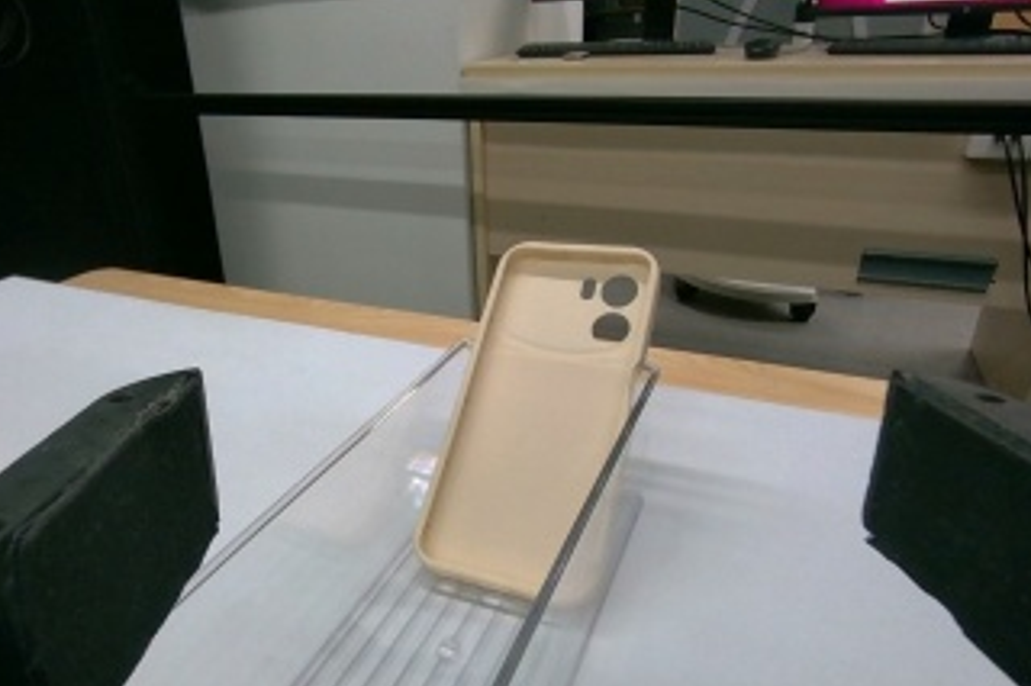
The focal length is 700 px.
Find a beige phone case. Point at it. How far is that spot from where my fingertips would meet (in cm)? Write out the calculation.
Where the fingertips would meet: pixel (530, 391), depth ≈ 11.2 cm
Beige phone case: pixel (546, 397), depth ≈ 32.4 cm
Forward = object depth - fingertip depth = 32.4 - 11.2 = 21.2 cm
Right of the fingertips ≈ 2.4 cm
Down from the fingertips ≈ 1.6 cm
Distance = √(forward² + right² + down²) = √(21.2² + 2.4² + 1.6²) = 21.4 cm
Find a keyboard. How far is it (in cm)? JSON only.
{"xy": [990, 43], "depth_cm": 124.7}
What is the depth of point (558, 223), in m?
1.546
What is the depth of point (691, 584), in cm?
29.1
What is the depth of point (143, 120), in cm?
151.9
